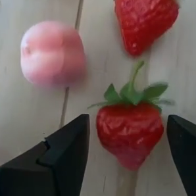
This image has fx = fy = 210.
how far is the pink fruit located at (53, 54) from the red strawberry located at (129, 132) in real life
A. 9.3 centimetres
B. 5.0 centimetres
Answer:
B
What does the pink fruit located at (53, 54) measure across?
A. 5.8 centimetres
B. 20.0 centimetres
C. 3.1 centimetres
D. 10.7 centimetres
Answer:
C
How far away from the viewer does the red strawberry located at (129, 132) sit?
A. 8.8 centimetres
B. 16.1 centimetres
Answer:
A
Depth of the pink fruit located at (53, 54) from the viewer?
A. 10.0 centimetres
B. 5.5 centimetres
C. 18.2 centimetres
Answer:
A
